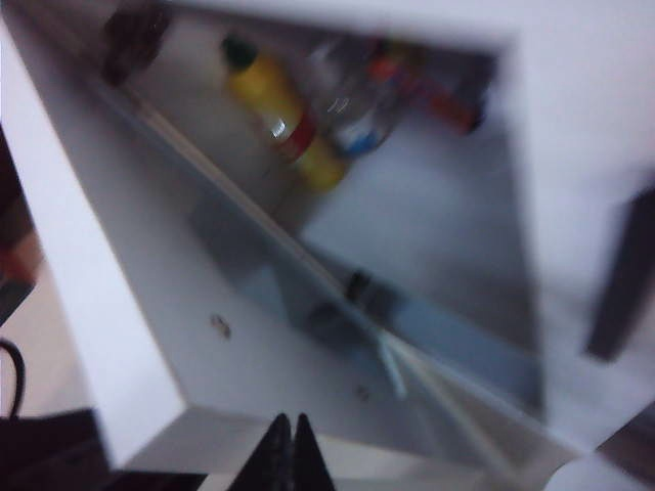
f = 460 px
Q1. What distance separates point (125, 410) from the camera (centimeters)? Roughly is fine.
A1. Around 12cm.

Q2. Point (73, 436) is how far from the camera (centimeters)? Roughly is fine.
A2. Its depth is about 15cm.

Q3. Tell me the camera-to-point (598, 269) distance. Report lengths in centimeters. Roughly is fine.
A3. Estimated at 16cm.

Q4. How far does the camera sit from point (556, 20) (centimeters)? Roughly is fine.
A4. I'd say 9cm.

